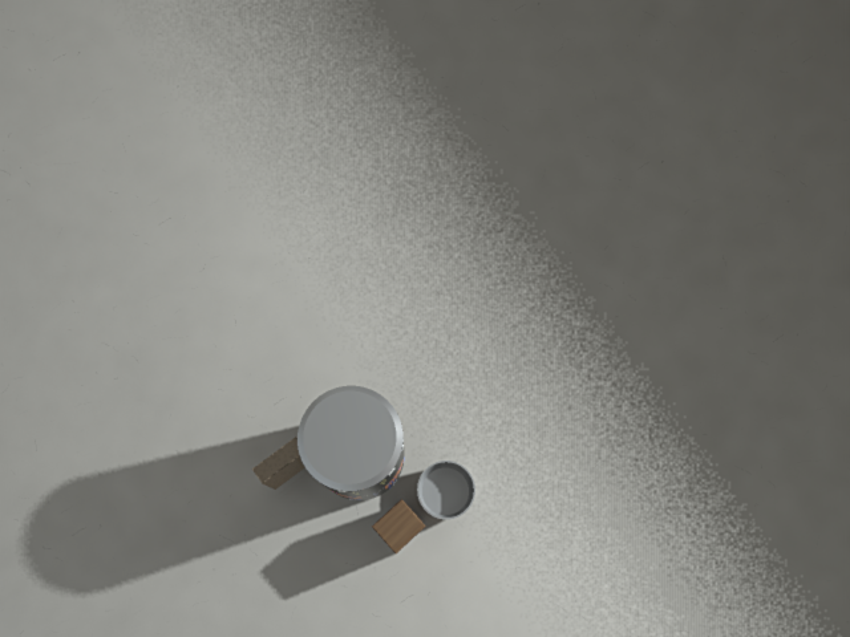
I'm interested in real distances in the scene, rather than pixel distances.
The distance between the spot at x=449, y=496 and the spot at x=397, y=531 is 7.2 cm.
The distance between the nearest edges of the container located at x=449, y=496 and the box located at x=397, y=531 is 0.8 cm.
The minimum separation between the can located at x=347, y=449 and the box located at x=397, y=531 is 1.4 cm.
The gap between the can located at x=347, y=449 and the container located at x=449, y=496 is 1.5 cm.
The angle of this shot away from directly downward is 14 degrees.
